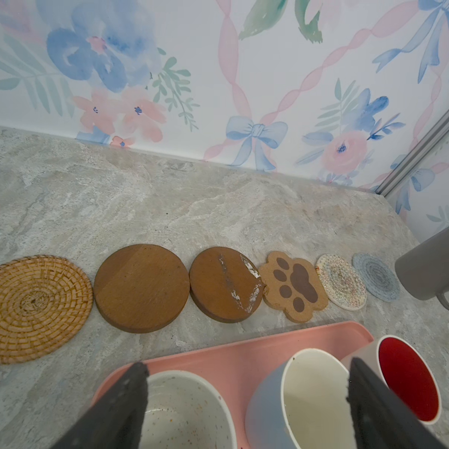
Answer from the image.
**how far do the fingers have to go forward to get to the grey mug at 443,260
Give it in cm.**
25.5

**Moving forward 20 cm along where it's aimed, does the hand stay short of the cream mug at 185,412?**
no

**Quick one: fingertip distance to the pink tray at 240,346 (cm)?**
22.3

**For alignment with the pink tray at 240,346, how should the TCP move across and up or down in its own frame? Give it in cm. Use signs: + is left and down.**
[0.5, 16.7]

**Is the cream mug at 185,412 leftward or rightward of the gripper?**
left

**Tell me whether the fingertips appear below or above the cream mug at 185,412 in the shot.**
above

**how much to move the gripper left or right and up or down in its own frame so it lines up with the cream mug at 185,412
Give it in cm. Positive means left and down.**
[5.2, 14.5]

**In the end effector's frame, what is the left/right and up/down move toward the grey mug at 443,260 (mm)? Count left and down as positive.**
[-299, 123]

